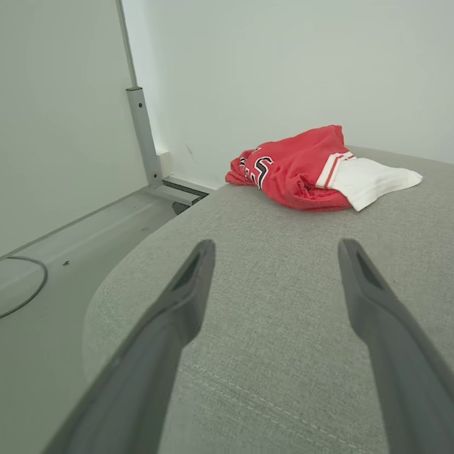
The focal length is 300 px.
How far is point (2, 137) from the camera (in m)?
0.612
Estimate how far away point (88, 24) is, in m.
0.688
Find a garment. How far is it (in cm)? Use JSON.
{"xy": [304, 169], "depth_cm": 35.2}
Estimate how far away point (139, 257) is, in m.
0.329
